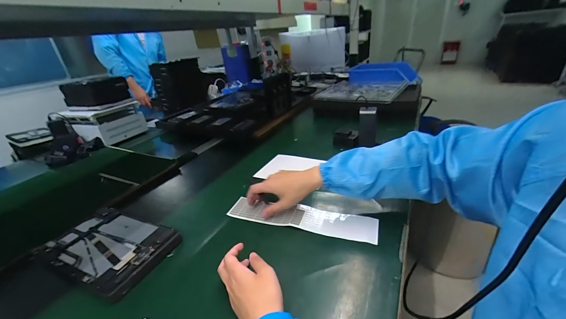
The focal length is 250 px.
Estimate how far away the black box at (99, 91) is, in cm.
106.2
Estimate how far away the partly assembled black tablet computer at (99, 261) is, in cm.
49.4
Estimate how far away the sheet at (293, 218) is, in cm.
52.9
